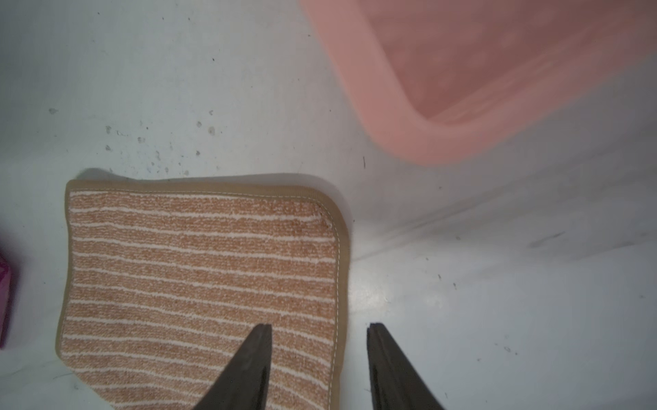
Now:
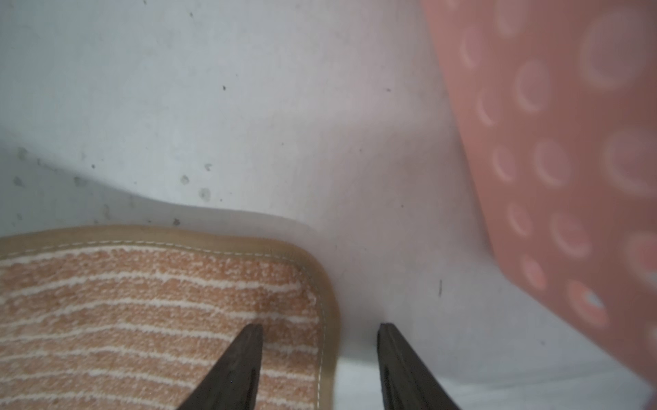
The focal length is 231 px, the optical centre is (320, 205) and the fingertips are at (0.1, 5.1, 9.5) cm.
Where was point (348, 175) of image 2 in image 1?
[294, 98]
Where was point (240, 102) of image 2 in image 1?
[223, 66]
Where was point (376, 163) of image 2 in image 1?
[309, 86]
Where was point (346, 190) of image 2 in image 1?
[294, 108]
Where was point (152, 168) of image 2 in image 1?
[179, 121]
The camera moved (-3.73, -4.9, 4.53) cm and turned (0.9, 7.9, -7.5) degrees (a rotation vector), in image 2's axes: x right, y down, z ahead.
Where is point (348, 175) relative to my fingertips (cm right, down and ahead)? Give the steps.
Same point in image 1: (294, 98)
Lens distortion: small, but non-square pixels can throw off triangulation
Depth ≈ 9.0 cm
Right of the camera = (x - centre x) * depth / focal length = (348 - 320) * 9.0 / 231 = 1.1 cm
Down from the camera = (y - centre y) * depth / focal length = (175 - 205) * 9.0 / 231 = -1.2 cm
From the fingertips = (right, down, depth) - fingertips = (1.1, -1.2, 9.0) - (0.1, 5.1, 9.5) = (1.0, -6.3, -0.5) cm
If I closed now, would that point be between the fingertips? no
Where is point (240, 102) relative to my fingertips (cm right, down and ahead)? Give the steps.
Same point in image 1: (223, 66)
Lens distortion: small, but non-square pixels can throw off triangulation
Depth ≈ 9.0 cm
Right of the camera ≈ -3.1 cm
Down from the camera ≈ -3.7 cm
From the fingertips = (right, down, depth) - fingertips = (-3.1, -3.7, 9.0) - (0.1, 5.1, 9.5) = (-3.2, -8.8, -0.5) cm
If I closed now, would that point be between the fingertips? no
